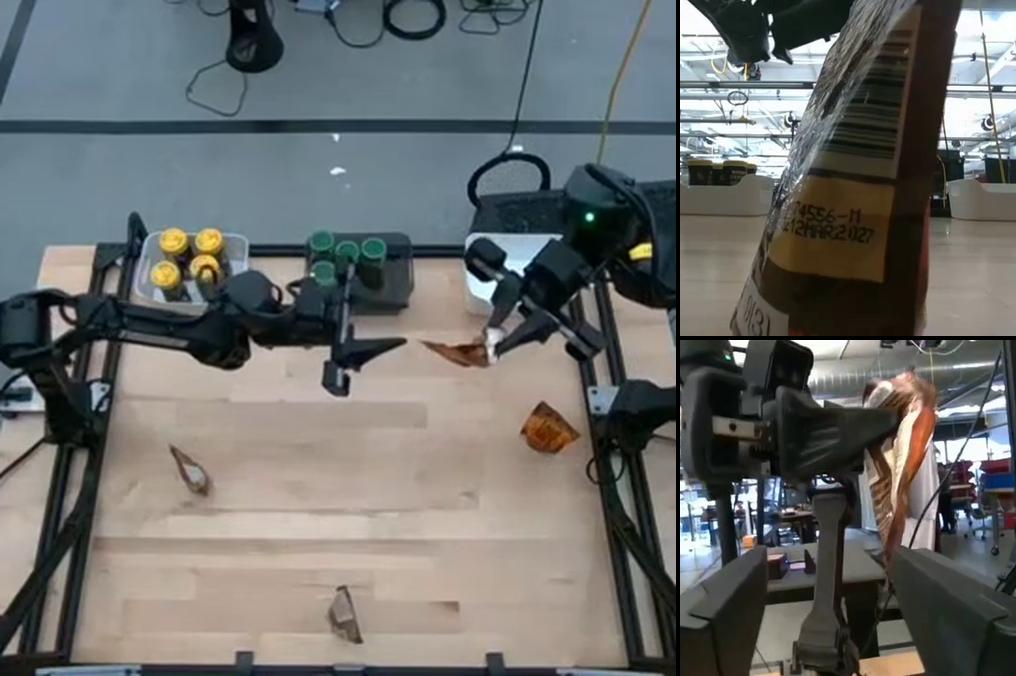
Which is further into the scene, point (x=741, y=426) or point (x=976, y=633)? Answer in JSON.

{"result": "point (x=741, y=426)"}

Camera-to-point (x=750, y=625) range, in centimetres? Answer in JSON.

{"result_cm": 8.0}

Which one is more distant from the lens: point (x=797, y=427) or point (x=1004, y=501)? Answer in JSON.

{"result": "point (x=1004, y=501)"}

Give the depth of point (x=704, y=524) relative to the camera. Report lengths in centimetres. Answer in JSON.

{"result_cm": 520.8}

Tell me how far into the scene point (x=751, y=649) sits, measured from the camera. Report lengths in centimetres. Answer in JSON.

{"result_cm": 8.2}

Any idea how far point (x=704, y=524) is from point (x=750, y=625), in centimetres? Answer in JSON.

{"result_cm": 575.4}

